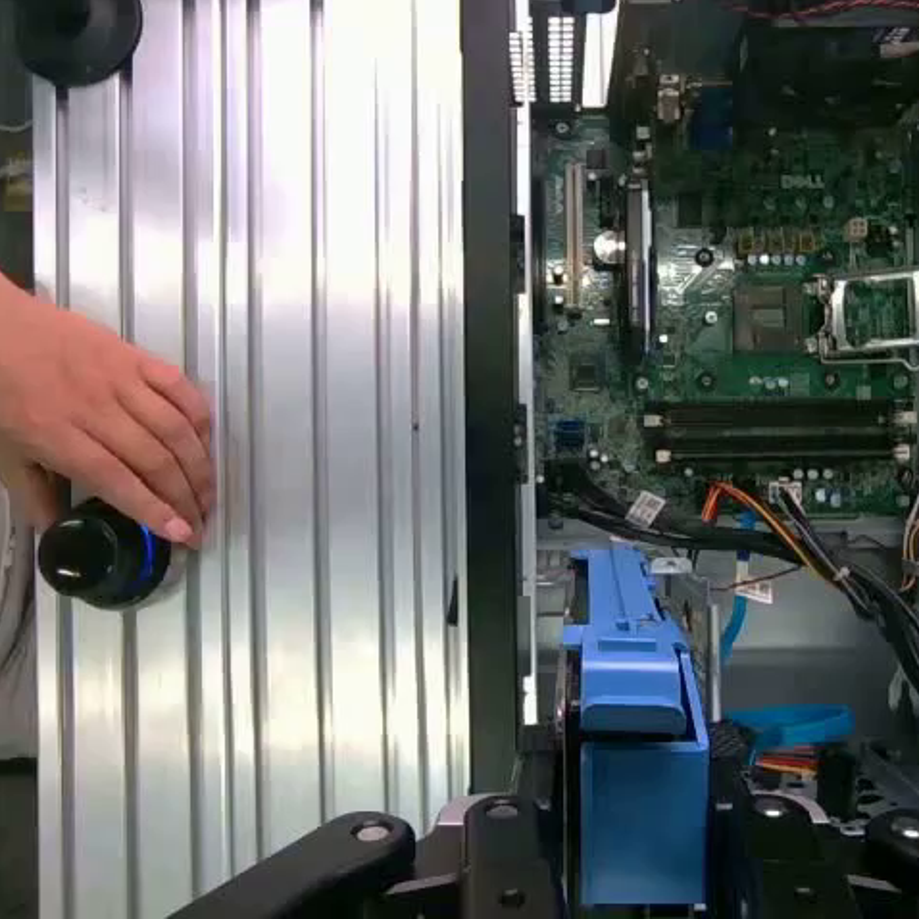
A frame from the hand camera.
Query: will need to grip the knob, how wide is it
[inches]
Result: 2.6
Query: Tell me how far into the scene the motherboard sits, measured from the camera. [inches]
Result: 18.0
